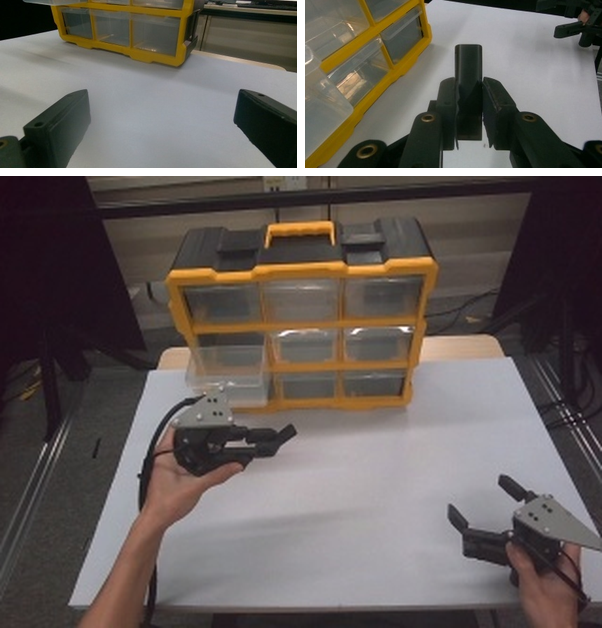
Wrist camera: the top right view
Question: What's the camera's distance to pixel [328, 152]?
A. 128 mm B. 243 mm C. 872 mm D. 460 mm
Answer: B. 243 mm

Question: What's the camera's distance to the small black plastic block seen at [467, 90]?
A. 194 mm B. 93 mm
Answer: B. 93 mm

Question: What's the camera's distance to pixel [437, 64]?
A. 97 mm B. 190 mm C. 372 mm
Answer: C. 372 mm

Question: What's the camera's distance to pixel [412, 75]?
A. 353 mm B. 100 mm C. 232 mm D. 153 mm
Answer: A. 353 mm

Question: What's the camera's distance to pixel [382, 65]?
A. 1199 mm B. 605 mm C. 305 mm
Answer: C. 305 mm

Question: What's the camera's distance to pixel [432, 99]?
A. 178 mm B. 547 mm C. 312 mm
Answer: C. 312 mm

